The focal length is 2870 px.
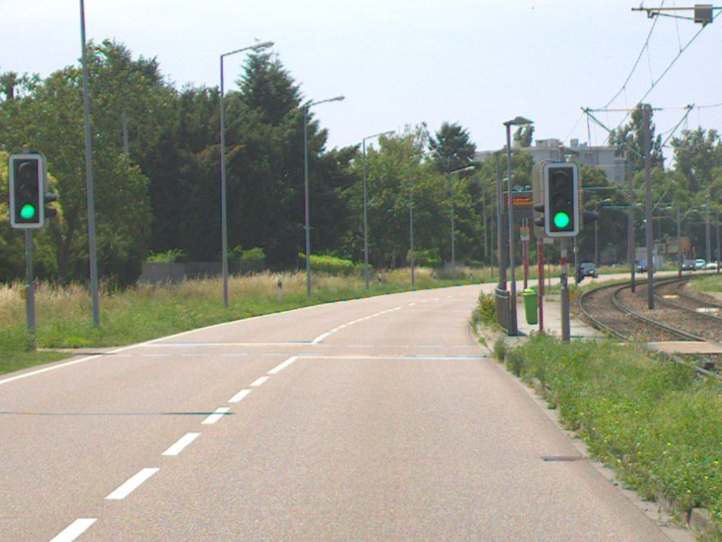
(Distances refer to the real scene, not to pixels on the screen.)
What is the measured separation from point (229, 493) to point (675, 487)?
9.52 feet

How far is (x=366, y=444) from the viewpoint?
2384cm

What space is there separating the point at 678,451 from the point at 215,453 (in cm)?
417

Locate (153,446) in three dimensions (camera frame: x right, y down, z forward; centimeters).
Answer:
(-169, 142, 2337)

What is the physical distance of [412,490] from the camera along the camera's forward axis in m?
19.1

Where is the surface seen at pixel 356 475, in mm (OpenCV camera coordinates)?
(-31, 1441, 20383)

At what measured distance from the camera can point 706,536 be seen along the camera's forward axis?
15779 mm

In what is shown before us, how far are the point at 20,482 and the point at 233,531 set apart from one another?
3878 mm

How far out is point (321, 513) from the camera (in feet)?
56.4

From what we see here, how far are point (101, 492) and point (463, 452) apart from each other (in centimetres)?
489

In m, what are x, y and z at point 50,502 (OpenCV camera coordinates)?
(-1.94, 1.43, 17.91)

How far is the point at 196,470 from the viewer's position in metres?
20.5

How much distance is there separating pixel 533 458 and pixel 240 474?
3046mm

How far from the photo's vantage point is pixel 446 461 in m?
21.8

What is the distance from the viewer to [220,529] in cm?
1614

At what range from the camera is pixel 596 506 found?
17727 millimetres

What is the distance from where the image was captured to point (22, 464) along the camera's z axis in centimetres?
2129
